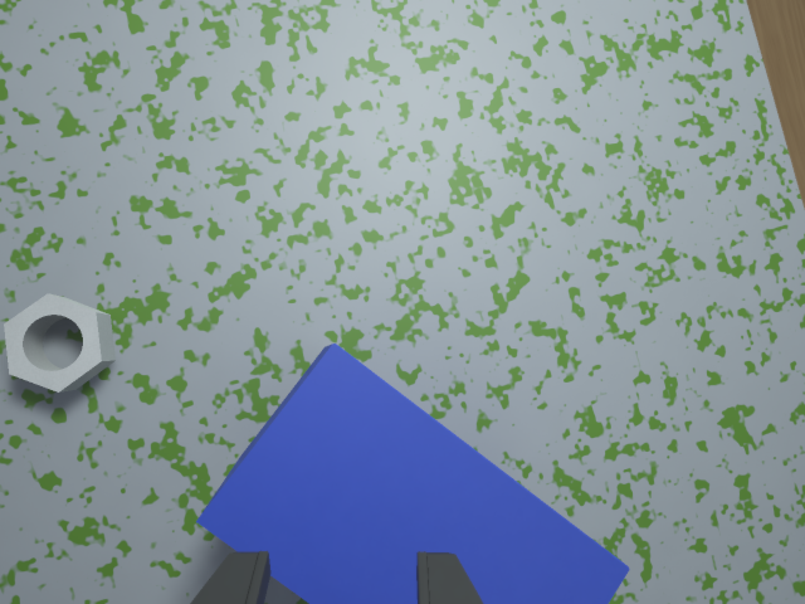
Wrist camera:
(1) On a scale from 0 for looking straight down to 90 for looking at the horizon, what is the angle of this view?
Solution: 10 deg
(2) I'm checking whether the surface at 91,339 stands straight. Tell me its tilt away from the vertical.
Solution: 90 deg
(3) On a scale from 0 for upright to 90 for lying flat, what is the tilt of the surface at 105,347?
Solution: 2 deg
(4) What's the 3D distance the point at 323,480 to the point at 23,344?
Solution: 14.0 centimeters
